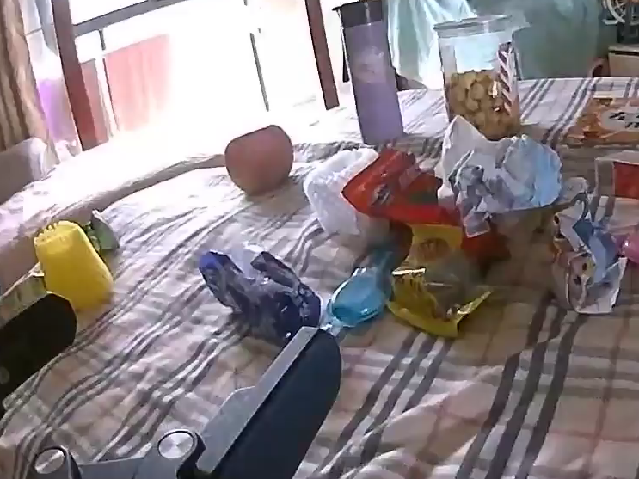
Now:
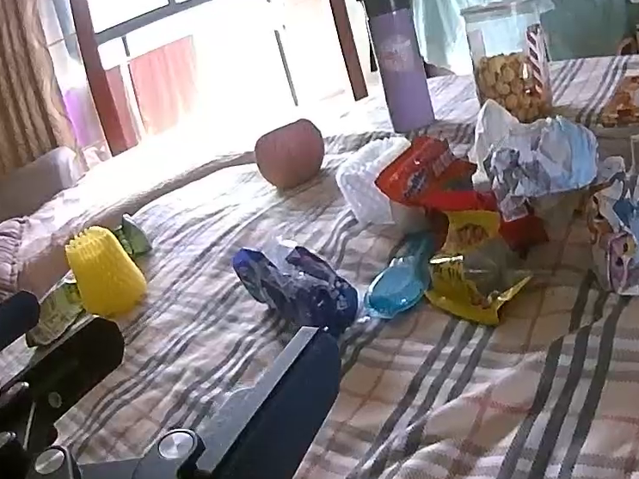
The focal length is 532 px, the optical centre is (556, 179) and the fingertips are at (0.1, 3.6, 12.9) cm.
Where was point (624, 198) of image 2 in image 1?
[585, 218]
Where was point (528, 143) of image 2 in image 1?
[493, 161]
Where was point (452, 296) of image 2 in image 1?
[413, 307]
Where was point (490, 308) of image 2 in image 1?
[450, 321]
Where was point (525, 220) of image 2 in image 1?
[487, 236]
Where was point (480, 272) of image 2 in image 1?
[441, 285]
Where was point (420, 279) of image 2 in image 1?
[382, 289]
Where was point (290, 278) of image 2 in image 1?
[255, 283]
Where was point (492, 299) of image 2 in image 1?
[452, 313]
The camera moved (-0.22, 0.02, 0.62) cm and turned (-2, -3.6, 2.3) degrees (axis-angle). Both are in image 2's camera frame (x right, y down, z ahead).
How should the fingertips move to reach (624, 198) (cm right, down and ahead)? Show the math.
Match in image 1: (585, 218)
Lens distortion: small
Corrected for the turn = (585, 218) rotated by (2, 3.6, -2.3) degrees = (620, 198)
Shift in x = 620 - 624 = -4 px, too small to triangulate
Estimated depth ≈ 30.3 cm
Right of the camera = (x - centre x) × depth / focal length = (624 - 556) × 30.3 / 532 = 3.9 cm
Down from the camera = (y - centre y) × depth / focal length = (198 - 179) × 30.3 / 532 = 1.1 cm
From the fingertips = (right, down, depth) - fingertips = (3.9, 1.1, 30.3) - (0.1, 3.6, 12.9) = (3.8, -2.5, 17.4) cm
If I closed now, would that point be between the fingertips? no
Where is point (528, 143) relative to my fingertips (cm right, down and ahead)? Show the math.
Match in image 1: (493, 161)
Lens distortion: small
Corrected for the turn = (493, 161) rotated by (2, 3.6, -2.3) degrees = (526, 144)
Shift in x = 526 - 528 = -2 px, too small to triangulate
Estimated depth ≈ 31.9 cm
Right of the camera = (x - centre x) × depth / focal length = (528 - 556) × 31.9 / 532 = -1.7 cm
Down from the camera = (y - centre y) × depth / focal length = (143 - 179) × 31.9 / 532 = -2.2 cm
From the fingertips = (right, down, depth) - fingertips = (-1.7, -2.2, 31.9) - (0.1, 3.6, 12.9) = (-1.8, -5.8, 19.0) cm
If I closed now, would that point be between the fingertips? no
